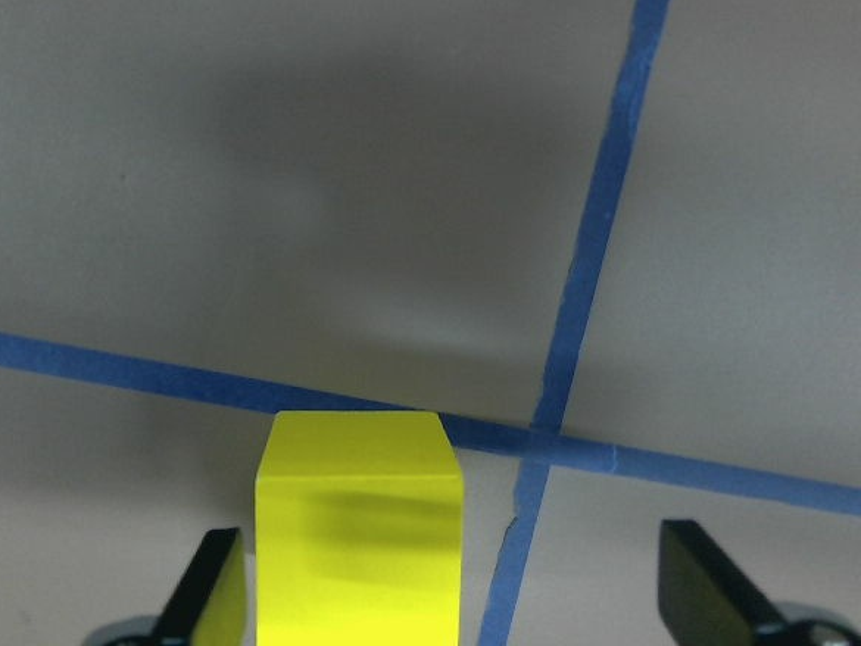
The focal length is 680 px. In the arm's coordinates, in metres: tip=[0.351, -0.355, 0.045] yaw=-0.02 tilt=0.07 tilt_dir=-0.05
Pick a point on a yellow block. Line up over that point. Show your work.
Yellow block: at (358, 529)
Where the gripper would land: (446, 538)
Error right in the picture ≈ -0.020 m
Error up in the picture ≈ 0.004 m
Picture right, in the arm's axes = (cos(yaw), sin(yaw)) = (cos(-0.02), sin(-0.02)) = (1.000, -0.020)
Picture up, in the arm's axes = (-sin(yaw), cos(yaw)) = (0.020, 1.000)
Move = error right × picture right + error up × picture up = -0.020 × (1.000, -0.020) + 0.004 × (0.020, 1.000) = (-0.020, 0.004) m
New position = tip + move = (0.351, -0.355) + (-0.020, 0.004) = (0.331, -0.351) m
Distance to move = √((-0.020)² + 0.004²) = 0.02040 m
Lined up before moving (within 0.02 m)? 0.02040 ≥ 0.02, so no
